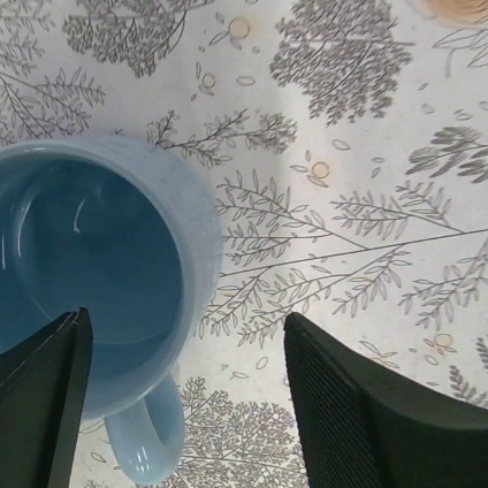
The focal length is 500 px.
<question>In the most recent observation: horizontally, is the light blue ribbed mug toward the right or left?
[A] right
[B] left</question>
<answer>B</answer>
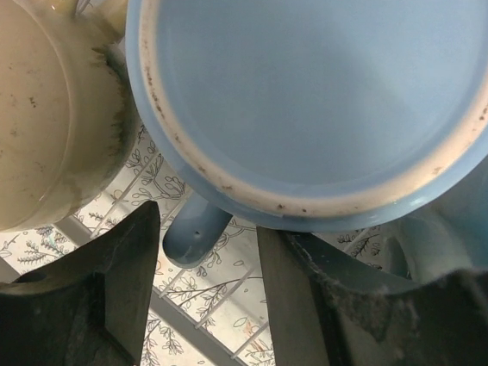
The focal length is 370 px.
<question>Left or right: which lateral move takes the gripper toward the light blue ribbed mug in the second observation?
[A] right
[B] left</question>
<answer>A</answer>
